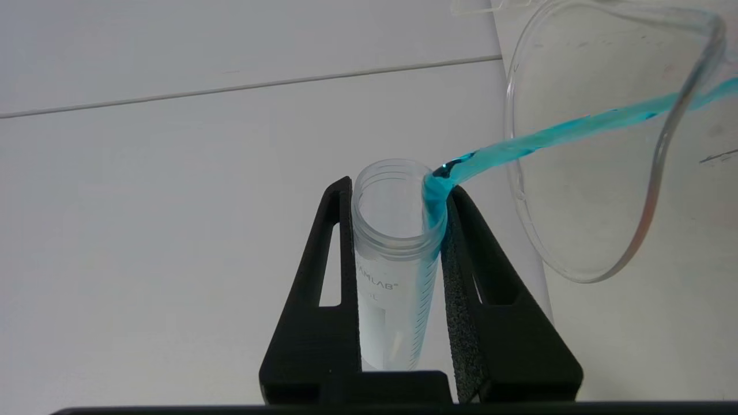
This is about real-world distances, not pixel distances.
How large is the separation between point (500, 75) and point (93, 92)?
44.1 cm

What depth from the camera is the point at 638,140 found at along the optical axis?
0.24 m

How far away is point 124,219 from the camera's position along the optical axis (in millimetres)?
377

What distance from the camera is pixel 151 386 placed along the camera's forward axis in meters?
0.35

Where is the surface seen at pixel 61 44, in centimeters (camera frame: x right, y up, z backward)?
(-33.5, 17.8, -40.7)

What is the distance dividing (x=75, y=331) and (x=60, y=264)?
0.224ft

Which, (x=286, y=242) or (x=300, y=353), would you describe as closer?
(x=300, y=353)

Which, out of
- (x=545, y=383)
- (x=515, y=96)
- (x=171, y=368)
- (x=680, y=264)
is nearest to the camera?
(x=545, y=383)

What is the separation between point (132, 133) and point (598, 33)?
0.43 m

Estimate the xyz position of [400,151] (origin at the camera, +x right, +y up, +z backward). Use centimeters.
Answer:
(3.7, 5.5, -38.8)

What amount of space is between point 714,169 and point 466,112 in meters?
0.23

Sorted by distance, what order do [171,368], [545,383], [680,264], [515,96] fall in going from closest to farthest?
[545,383]
[680,264]
[171,368]
[515,96]

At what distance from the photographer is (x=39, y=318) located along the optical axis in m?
0.36

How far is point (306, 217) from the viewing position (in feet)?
1.24

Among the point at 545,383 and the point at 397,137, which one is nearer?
the point at 545,383

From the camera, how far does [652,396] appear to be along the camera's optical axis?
0.26 metres

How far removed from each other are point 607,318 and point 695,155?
0.15 m

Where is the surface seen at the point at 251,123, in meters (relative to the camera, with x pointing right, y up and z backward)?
(-0.120, 0.086, -0.393)

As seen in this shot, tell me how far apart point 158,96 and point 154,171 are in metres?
0.08

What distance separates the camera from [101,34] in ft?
1.34

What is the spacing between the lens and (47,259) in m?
0.37

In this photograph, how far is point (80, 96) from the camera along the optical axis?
0.40 m
